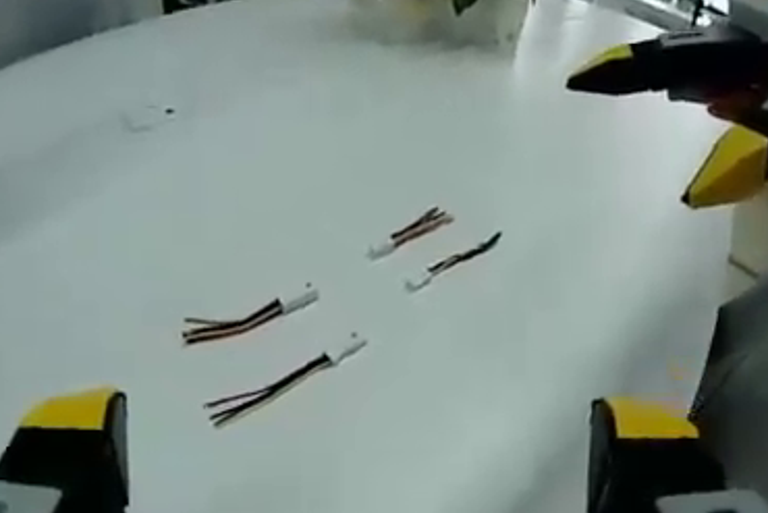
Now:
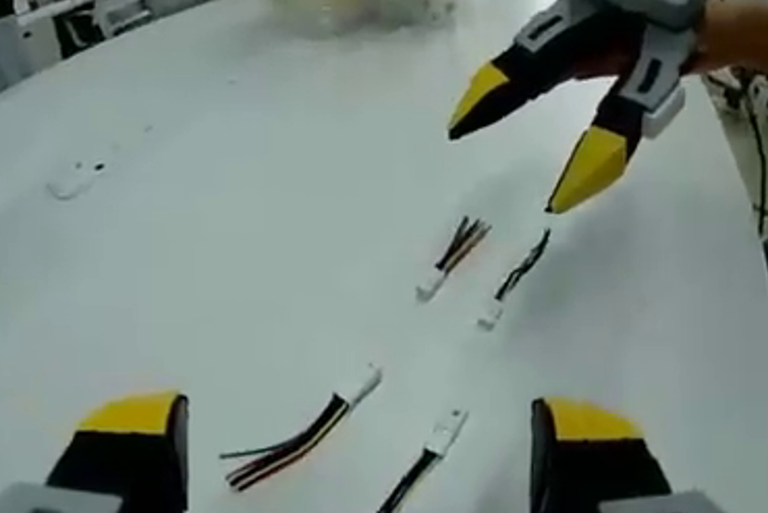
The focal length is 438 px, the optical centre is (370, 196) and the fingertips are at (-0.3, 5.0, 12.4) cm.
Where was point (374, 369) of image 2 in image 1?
[311, 289]
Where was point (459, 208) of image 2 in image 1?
[436, 199]
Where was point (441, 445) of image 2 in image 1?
[336, 355]
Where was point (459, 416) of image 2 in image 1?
[357, 339]
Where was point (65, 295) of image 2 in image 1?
[114, 199]
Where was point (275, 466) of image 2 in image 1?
[218, 333]
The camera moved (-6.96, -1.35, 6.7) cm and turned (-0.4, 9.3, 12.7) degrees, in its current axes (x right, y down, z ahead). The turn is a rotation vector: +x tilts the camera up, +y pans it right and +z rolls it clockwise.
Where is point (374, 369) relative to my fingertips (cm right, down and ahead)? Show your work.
Match in image 1: (311, 289)
Lens distortion: small
Without the rotation = (311, 289) rotated by (0.4, -9.3, -12.7) degrees = (260, 308)
Disparity in x = 260 − 374 = -114 px
Pixels from centre = 260 − 370 = -110 px
Depth = (focal length × move right − pixels from centre × move ahead) ÷ disparity = (438 × (-6.96) − (-110) × 6.7) ÷ (-114) = (-3048.48 − (-737)) ÷ (-114) = -2311.48 ÷ (-114) = 20.3 cm
Right of the camera ≈ 0.2 cm
Down from the camera ≈ 8.5 cm
From the fingertips = (right, down, depth) − fingertips = (0.2, 8.5, 20.3) − (-0.3, 5.0, 12.4) = (0.5, 3.5, 7.9) cm
Between the fingers? no
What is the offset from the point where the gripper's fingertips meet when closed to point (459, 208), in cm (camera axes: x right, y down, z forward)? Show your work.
Match in image 1: (436, 199)
Lens distortion: small
Without the rotation = (436, 199) rotated by (0.4, -9.3, -12.7) degrees = (364, 189)
Disparity in x = 364 − 459 = -95 px
Pixels from centre = 364 − 370 = -6 px
Depth = (focal length × move right − pixels from centre × move ahead) ÷ disparity = (438 × (-6.96) − (-6) × 6.7) ÷ (-95) = (-3048.48 − (-40.2)) ÷ (-95) = -3008.28 ÷ (-95) = 31.7 cm
Right of the camera ≈ 6.6 cm
Down from the camera ≈ 0.9 cm
From the fingertips = (right, down, depth) − fingertips = (6.6, 0.9, 31.7) − (-0.3, 5.0, 12.4) = (6.9, -4.1, 19.3) cm
Between the fingers? no
